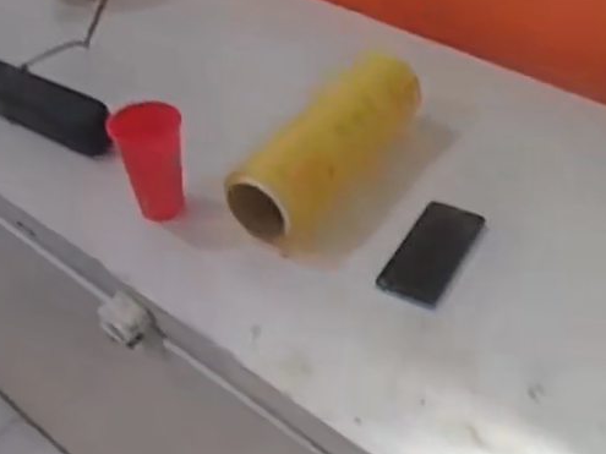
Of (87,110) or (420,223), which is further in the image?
(87,110)

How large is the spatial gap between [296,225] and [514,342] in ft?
0.879

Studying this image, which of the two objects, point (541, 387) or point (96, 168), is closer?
point (541, 387)

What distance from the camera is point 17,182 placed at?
3.449ft

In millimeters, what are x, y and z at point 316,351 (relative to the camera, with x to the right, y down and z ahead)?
(14, 130, 855)

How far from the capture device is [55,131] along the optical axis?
110.8 centimetres

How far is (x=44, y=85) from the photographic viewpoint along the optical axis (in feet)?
3.781

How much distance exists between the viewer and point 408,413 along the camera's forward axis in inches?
31.57

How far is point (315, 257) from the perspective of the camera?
92.5cm

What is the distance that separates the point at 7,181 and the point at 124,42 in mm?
238

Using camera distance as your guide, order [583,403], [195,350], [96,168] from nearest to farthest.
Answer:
[583,403] < [195,350] < [96,168]

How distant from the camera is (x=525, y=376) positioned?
819mm

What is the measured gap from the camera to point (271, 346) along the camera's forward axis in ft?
2.798

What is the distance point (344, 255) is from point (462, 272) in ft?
0.437

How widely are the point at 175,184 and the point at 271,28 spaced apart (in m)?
0.312

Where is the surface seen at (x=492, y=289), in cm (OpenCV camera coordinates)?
(20.8, 6.9, 89.7)

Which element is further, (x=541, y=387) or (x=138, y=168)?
(x=138, y=168)

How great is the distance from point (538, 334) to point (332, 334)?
8.46 inches

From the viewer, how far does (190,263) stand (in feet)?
3.003

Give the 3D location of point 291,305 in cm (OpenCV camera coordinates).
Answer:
(-1.2, 8.5, 88.8)

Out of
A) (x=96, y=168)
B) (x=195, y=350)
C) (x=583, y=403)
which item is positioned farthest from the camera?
(x=96, y=168)

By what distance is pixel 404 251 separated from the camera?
3.083 ft

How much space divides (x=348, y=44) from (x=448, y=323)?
0.484 metres
